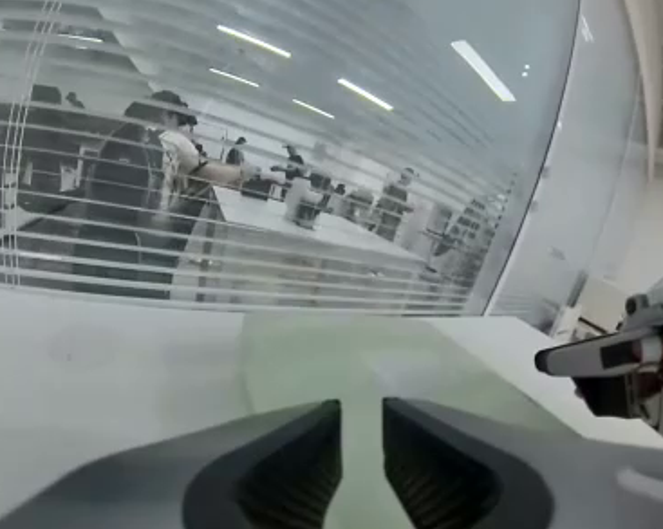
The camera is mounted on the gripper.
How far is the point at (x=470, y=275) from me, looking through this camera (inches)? Looks like 22.1 inches.
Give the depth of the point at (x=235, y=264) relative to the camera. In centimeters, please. Depth: 33.5 centimeters.
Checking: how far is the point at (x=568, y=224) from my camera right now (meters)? Close to 0.710 meters.
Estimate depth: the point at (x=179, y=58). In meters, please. Somewhere near 0.222 meters.
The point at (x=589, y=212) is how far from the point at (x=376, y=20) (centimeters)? Close to 107.2 centimeters.
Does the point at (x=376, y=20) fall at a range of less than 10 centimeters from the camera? no
